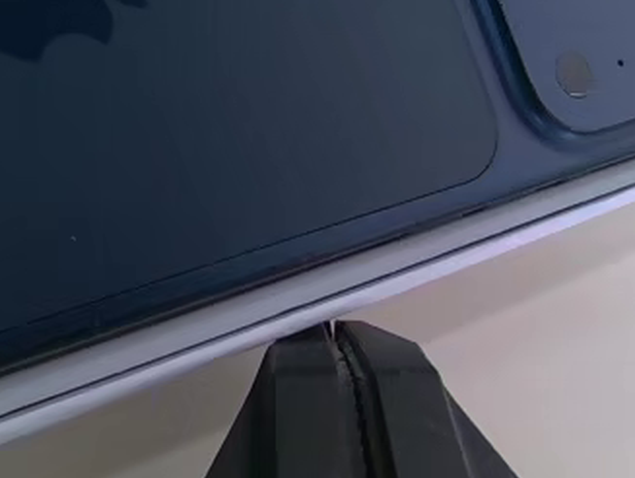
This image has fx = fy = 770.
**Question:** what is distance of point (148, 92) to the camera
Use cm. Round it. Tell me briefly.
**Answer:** Along the camera's viewing axis, point (148, 92) is 9 cm out.

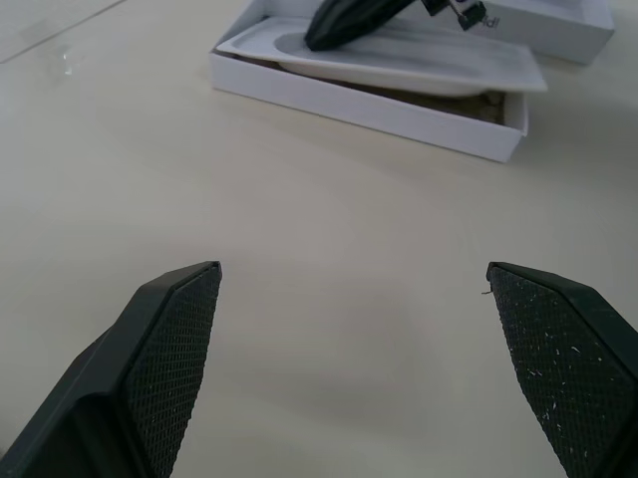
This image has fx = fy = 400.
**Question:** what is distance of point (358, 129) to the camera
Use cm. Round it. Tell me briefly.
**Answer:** Along the camera's viewing axis, point (358, 129) is 24 cm out.

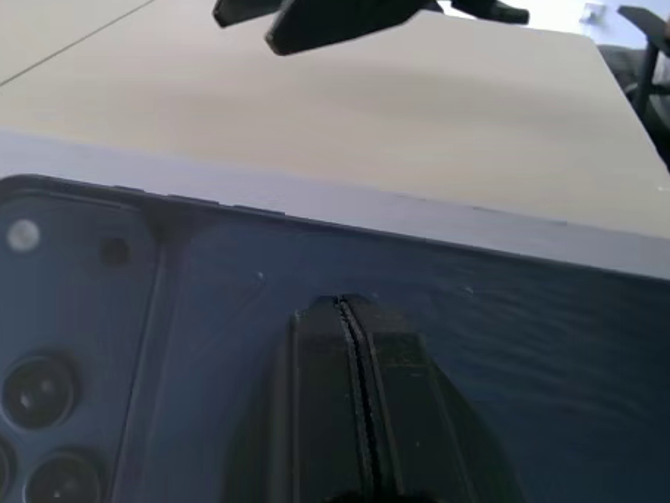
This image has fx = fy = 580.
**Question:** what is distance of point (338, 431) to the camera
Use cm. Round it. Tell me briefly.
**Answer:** Along the camera's viewing axis, point (338, 431) is 6 cm out.

